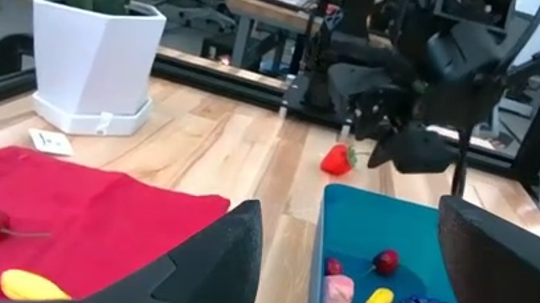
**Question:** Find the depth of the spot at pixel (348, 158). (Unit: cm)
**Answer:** 58.0 cm

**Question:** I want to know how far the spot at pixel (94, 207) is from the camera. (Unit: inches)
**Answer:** 15.4 in

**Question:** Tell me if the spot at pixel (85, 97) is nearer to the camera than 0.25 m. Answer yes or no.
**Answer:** No

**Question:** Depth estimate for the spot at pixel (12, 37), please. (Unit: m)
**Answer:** 0.635 m

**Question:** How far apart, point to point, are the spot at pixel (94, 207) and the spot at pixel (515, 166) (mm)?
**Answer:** 651 mm

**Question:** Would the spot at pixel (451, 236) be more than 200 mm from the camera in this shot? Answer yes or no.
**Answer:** No

